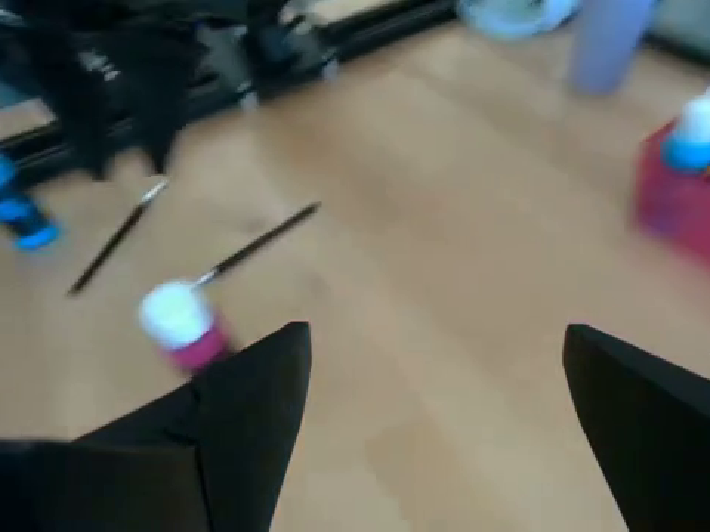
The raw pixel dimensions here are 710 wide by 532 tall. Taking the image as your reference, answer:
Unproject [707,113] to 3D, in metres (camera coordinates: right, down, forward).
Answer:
(0.224, -0.097, 0.283)

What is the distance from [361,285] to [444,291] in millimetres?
62

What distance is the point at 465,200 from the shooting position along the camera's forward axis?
408 millimetres

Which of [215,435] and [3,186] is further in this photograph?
[3,186]

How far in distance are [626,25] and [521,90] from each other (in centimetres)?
11.4

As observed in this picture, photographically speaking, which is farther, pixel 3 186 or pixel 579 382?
pixel 3 186

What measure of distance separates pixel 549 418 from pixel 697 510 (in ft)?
0.76

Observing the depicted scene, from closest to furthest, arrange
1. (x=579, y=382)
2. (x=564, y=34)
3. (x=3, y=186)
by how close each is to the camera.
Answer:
(x=579, y=382)
(x=3, y=186)
(x=564, y=34)

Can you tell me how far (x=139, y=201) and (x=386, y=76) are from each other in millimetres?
304

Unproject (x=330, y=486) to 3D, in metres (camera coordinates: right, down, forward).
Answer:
(-0.013, 0.124, 0.272)

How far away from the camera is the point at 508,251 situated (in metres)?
0.36

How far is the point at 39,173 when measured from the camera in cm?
50.0

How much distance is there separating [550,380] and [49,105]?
1.149 feet

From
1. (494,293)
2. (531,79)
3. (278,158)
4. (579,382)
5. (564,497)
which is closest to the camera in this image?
(579,382)

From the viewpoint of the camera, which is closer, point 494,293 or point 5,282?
point 494,293

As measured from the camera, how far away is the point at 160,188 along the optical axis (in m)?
0.47

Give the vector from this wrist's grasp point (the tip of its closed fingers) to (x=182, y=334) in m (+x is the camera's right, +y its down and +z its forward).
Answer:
(-0.105, 0.016, 0.138)

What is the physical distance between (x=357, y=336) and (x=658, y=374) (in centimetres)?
26.5

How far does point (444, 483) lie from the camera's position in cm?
26.2

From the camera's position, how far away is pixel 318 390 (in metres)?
0.31

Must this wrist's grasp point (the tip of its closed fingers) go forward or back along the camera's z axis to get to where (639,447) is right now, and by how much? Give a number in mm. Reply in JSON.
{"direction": "back", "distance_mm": 32}

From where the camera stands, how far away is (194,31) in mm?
277

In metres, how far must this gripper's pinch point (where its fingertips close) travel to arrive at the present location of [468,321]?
0.23

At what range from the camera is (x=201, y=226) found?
42.9cm

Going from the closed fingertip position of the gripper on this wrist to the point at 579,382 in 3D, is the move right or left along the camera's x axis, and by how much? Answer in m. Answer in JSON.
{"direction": "right", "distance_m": 0.026}

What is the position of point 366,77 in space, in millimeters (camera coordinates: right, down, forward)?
(14, -222, 565)

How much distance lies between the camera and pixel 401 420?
0.29m
